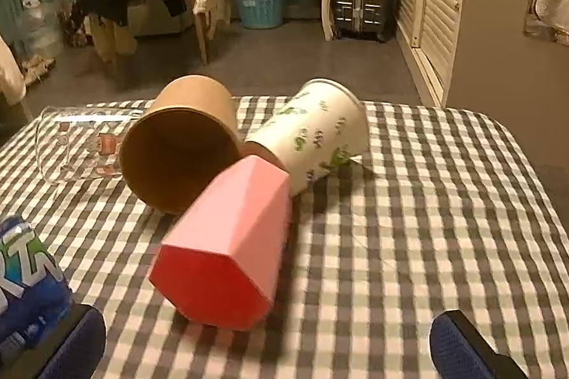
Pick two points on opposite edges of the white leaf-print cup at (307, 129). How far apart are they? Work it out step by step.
Real size: about 6.1 cm
Endpoints: (284, 104), (340, 165)
Size in pixels = sqrt((340 - 284)^2 + (165 - 104)^2) = 83 px
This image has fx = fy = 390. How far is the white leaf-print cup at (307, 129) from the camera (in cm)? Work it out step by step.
Distance from the camera = focal length * real size / size in pixels = 390 * 6.1 / 83 = 28.7 cm
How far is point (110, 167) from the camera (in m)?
0.309
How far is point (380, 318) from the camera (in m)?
0.208
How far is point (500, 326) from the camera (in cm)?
19.3
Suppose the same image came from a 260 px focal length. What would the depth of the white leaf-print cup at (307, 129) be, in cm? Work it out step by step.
Distance from the camera = focal length * real size / size in pixels = 260 * 6.1 / 83 = 19.1 cm
